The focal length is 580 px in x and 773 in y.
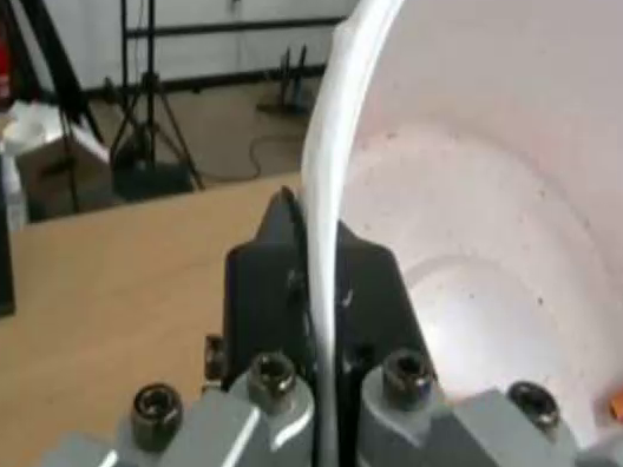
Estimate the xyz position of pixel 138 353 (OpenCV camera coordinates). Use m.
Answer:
(-0.155, 0.080, 0.499)

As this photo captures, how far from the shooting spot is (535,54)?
8.44 inches

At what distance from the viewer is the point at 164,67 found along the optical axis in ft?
9.709

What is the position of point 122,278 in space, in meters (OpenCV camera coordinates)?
(-0.193, 0.034, 0.566)

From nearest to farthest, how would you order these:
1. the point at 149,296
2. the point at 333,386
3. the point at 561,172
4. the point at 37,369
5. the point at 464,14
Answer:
the point at 333,386 < the point at 464,14 < the point at 561,172 < the point at 37,369 < the point at 149,296

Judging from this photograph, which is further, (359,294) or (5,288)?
(5,288)

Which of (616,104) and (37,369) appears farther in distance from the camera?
(37,369)

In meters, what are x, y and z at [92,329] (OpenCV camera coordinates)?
(-0.202, 0.066, 0.510)

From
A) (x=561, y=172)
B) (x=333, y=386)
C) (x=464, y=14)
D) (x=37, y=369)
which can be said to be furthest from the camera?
(x=37, y=369)

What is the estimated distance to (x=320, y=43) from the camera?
3.448 metres

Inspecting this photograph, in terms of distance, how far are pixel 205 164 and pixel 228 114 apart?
0.464 metres

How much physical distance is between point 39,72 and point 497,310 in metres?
2.748

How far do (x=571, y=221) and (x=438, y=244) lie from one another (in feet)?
0.185

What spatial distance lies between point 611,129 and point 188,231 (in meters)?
0.493

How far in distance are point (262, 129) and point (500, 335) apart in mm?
2774

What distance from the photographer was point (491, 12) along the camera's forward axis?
0.200m

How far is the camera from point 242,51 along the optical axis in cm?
317.9

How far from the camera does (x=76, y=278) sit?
55.4 centimetres

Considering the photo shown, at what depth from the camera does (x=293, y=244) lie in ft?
0.419

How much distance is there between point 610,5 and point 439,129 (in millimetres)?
63

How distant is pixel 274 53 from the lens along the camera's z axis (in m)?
3.299

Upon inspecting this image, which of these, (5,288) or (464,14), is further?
(5,288)

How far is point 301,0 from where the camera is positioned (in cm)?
334.2
